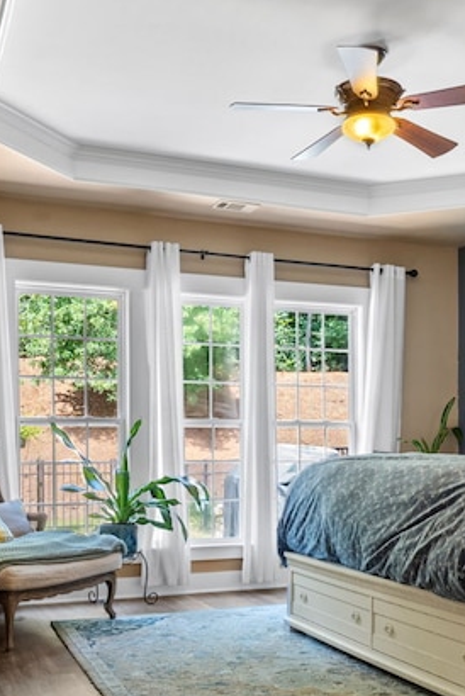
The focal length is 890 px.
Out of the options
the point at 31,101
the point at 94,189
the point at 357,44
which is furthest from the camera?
the point at 94,189

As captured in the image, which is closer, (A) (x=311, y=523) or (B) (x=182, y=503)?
(A) (x=311, y=523)

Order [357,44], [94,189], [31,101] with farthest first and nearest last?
[94,189]
[31,101]
[357,44]

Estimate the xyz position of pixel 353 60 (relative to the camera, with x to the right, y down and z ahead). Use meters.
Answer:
(0.50, -1.16, 3.73)

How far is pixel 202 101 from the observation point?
4.75 meters

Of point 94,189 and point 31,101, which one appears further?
point 94,189

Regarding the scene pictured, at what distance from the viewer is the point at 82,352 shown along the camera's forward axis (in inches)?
240

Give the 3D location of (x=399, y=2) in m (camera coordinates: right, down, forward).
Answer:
(0.68, -1.38, 3.69)

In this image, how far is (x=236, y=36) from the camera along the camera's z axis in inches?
159

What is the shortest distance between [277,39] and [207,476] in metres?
3.26

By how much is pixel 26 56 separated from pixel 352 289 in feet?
10.4

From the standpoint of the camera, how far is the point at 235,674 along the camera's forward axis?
3758mm

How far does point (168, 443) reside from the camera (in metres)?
6.00

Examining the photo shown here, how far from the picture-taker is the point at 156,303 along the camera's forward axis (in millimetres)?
6040

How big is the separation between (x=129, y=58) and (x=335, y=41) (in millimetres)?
949

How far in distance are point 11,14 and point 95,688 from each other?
9.19ft

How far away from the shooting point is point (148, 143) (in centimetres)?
542

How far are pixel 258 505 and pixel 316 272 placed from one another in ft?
5.80

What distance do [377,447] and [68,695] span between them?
11.4ft

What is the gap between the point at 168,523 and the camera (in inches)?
226

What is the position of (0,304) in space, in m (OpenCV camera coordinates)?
(-1.42, -0.25, 5.67)

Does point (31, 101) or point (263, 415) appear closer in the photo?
point (31, 101)

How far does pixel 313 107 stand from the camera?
3.92 m
